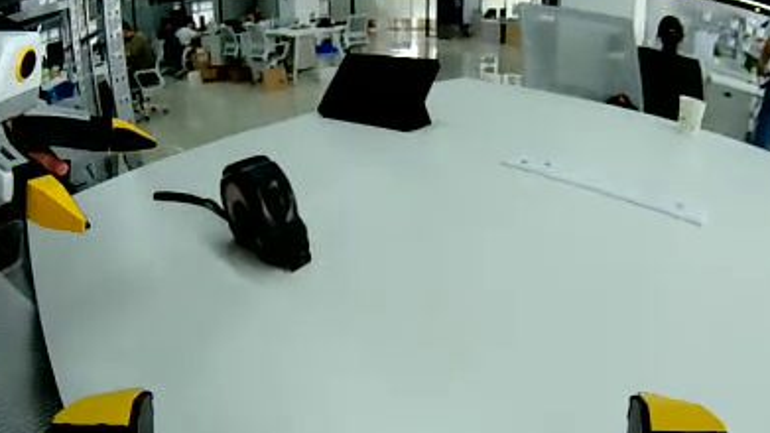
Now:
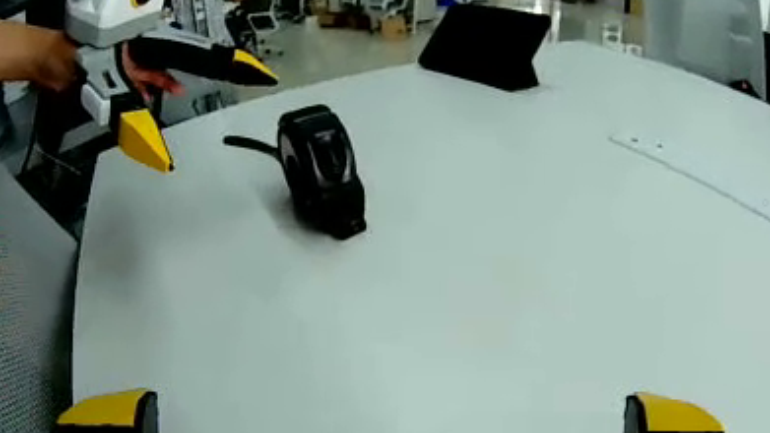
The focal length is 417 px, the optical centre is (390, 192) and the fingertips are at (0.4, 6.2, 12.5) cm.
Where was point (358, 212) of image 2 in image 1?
[304, 246]
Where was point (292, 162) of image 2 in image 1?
[240, 207]
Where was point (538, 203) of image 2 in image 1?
[455, 223]
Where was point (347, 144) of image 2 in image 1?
[289, 188]
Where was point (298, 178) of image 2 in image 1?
[247, 220]
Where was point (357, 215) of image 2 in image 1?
[303, 249]
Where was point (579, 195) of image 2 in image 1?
[489, 212]
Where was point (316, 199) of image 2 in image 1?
[266, 238]
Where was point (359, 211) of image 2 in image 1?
[304, 245]
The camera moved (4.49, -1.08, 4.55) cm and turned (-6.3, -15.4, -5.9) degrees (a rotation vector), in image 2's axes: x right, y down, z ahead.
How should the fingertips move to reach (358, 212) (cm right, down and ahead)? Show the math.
Same point in image 1: (304, 246)
Lens distortion: small
Corrected for the turn = (304, 246) rotated by (6.3, 15.4, 5.9) degrees = (415, 196)
Shift in x = 415 - 358 = 57 px
Pixels from centre = 415 - 390 = 25 px
Depth = (focal length · move right - pixels from centre · move ahead) / shift = (417 · 4.49 - 25 · 4.55) / 57 = (1872.33 - 113.75) / 57 = 1758.58 / 57 = 30.9 cm
Right of the camera = (x - centre x) · depth / focal length = (358 - 390) · 30.9 / 417 = -2.4 cm
Down from the camera = (y - centre y) · depth / focal length = (212 - 192) · 30.9 / 417 = 1.5 cm
From the fingertips = (right, down, depth) - fingertips = (-2.4, 1.5, 30.9) - (0.4, 6.2, 12.5) = (-2.8, -4.7, 18.4) cm
Between the fingers? no
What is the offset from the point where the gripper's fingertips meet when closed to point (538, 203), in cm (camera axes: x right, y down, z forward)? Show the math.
Same point in image 1: (455, 223)
Lens distortion: too large to triangulate
Estimated depth ≈ 32.6 cm
Right of the camera ≈ 12.1 cm
Down from the camera ≈ 0.9 cm
From the fingertips = (right, down, depth) - fingertips = (12.1, 0.9, 32.6) - (0.4, 6.2, 12.5) = (11.7, -5.3, 20.1) cm
Between the fingers? no
